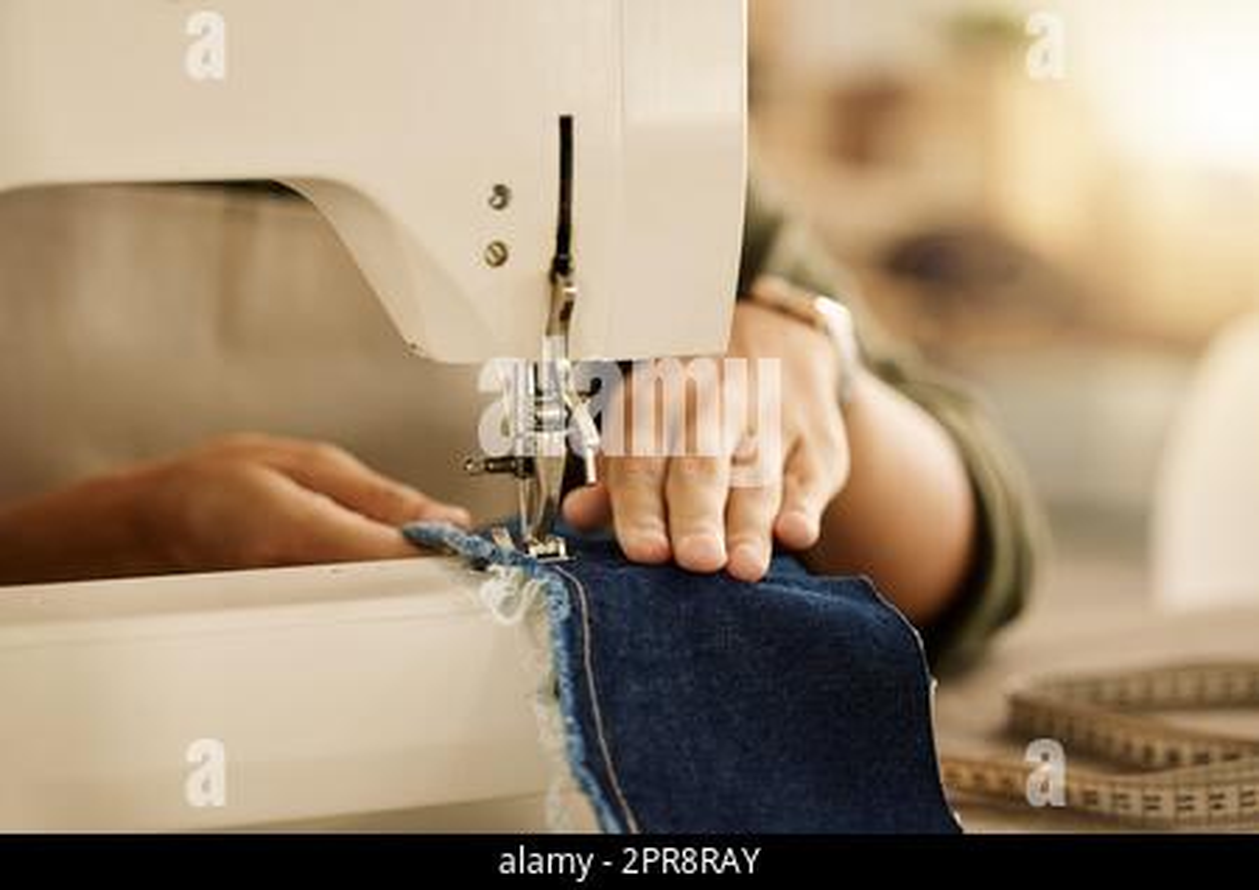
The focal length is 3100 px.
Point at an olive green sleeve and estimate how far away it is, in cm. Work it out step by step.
Position in the image: (952, 412)
Edge pixels: (756, 188), (1019, 608)
Apparent size = sqrt((1019 - 756)^2 + (608 - 188)^2) = 496 px
True size ≈ 21.9 cm
Depth = focal length * true size / apparent size = 3100 * 21.9 / 496 = 136.9 cm
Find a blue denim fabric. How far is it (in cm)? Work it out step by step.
Position in the image: (731, 698)
Edge pixels: (407, 530), (938, 776)
Apparent size = sqrt((938 - 407)^2 + (776 - 530)^2) = 585 px
True size ≈ 19.2 cm
Depth = focal length * true size / apparent size = 3100 * 19.2 / 585 = 101.7 cm
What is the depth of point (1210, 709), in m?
1.28
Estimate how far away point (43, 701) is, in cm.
98.3
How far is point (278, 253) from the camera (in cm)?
142.0
